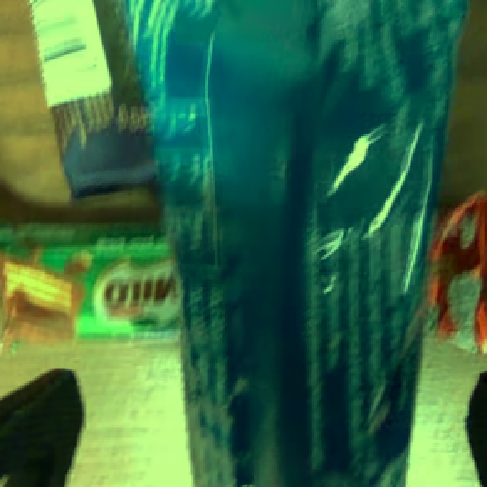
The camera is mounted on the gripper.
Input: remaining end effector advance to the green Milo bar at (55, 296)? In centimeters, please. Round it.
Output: 2
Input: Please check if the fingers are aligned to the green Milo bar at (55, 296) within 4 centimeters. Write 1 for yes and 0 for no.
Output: 0
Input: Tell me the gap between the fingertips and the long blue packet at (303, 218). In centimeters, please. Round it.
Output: 5
